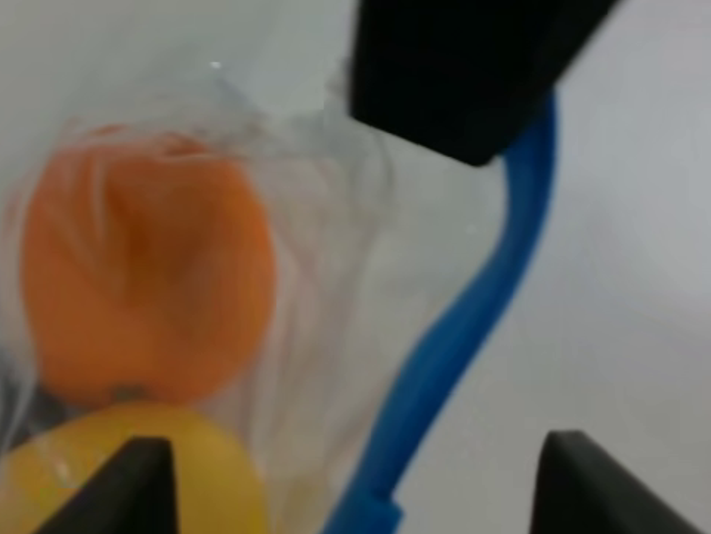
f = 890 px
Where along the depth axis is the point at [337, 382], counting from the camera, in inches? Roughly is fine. 10
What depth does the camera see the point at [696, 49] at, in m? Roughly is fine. 0.25
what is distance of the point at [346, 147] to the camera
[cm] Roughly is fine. 27
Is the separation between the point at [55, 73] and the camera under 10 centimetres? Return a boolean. False
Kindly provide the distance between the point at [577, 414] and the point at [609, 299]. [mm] 31
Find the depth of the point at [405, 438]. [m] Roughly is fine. 0.24
